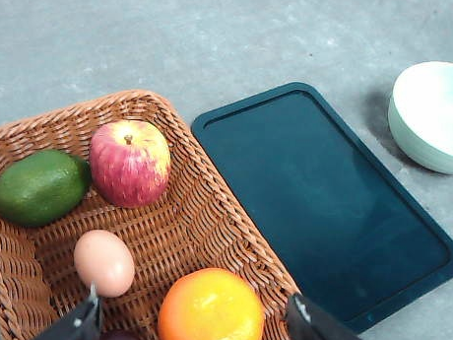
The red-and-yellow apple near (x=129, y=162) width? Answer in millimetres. Approx. 68mm
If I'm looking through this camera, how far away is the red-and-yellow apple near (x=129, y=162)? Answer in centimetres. Approx. 36.3cm
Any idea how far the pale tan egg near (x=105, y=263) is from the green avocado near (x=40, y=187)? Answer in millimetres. Approx. 84mm
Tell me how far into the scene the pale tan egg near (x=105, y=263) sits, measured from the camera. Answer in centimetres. Approx. 34.5cm
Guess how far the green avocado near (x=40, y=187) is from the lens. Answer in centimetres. Approx. 36.3cm
